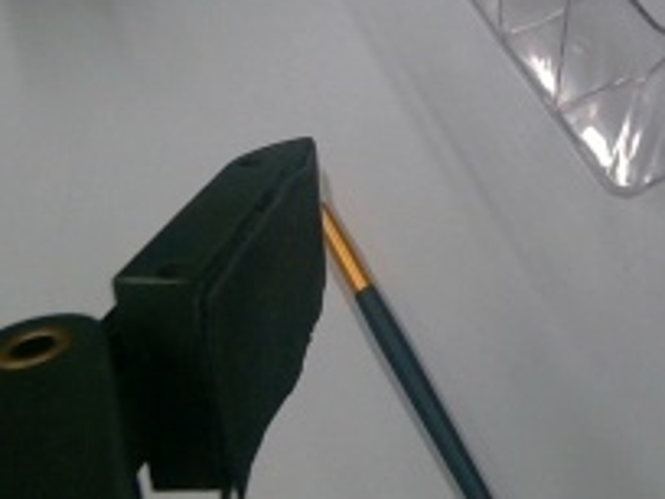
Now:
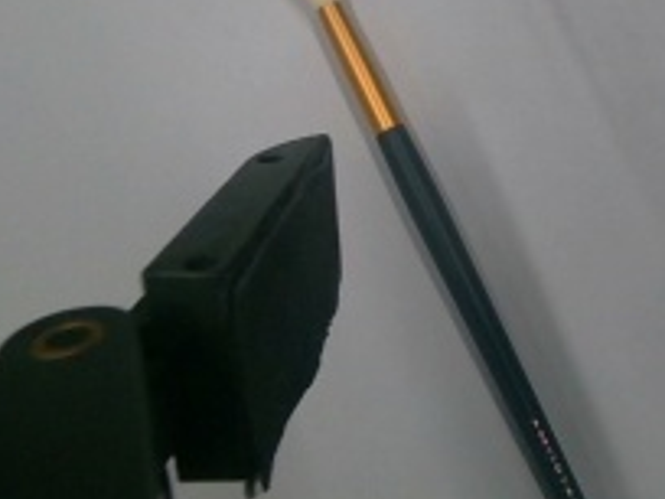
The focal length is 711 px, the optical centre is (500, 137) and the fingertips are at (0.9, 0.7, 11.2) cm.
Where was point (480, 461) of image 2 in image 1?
out of view
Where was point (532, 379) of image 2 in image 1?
[481, 468]
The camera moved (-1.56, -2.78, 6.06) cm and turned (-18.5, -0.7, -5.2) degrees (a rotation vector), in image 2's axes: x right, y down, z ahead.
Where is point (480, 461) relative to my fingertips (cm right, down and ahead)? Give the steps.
In image 1: out of view, so can't triangulate
Estimated depth ~ 15.6 cm
Right of the camera = (x - centre x) * depth / focal length = (480 - 500) * 15.6 / 711 = -0.4 cm
Down from the camera = (y - centre y) * depth / focal length = (461 - 137) * 15.6 / 711 = 7.1 cm
From the fingertips = (right, down, depth) - fingertips = (-0.4, 7.1, 15.6) - (0.9, 0.7, 11.2) = (-1.3, 6.4, 4.4) cm
Between the fingers? no
